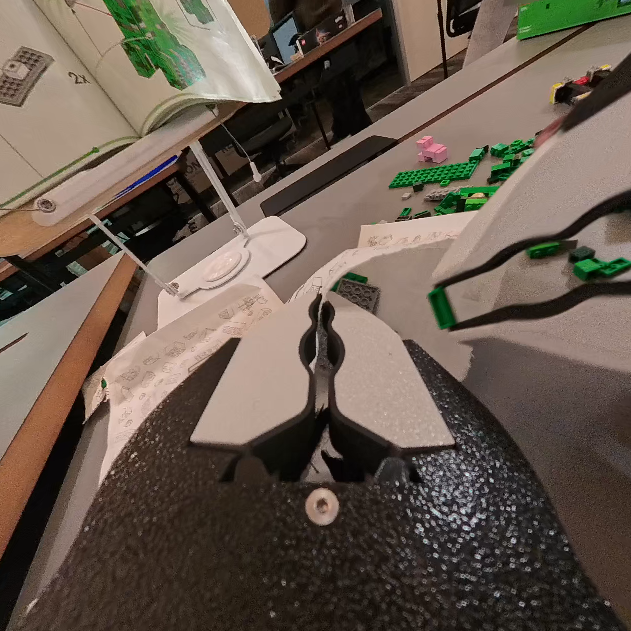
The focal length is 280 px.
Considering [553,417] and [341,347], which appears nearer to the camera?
[341,347]

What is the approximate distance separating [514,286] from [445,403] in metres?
0.160

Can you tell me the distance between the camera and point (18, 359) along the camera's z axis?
385mm

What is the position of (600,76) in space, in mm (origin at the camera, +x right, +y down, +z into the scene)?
(298, -250, 285)

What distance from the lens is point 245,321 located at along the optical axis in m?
0.291

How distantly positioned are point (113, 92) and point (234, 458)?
35.3cm

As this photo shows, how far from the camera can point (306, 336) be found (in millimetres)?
98

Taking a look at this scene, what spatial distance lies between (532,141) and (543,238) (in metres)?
0.305

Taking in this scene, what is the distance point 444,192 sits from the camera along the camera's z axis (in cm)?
28.1

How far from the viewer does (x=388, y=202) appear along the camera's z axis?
336mm

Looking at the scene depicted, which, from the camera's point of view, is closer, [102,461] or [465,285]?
[465,285]

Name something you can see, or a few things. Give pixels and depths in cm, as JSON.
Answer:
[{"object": "open booklet", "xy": [114, 92], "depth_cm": 25.9}, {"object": "white stand", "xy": [267, 241], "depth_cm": 40.0}, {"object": "green plate", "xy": [432, 174], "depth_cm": 32.7}, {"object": "white paper bag", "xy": [189, 352], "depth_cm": 29.6}, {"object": "small green brick", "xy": [439, 314], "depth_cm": 11.0}, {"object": "dark grey plate", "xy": [358, 291], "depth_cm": 12.1}]

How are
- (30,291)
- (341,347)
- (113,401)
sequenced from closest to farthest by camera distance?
(341,347) < (113,401) < (30,291)

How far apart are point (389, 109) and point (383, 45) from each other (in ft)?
2.794

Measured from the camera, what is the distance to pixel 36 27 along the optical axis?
0.234 m

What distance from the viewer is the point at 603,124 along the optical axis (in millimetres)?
67

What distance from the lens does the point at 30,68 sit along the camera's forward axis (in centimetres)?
23.3

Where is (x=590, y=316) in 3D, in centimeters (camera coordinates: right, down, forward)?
(7.3, 0.0, 7.3)
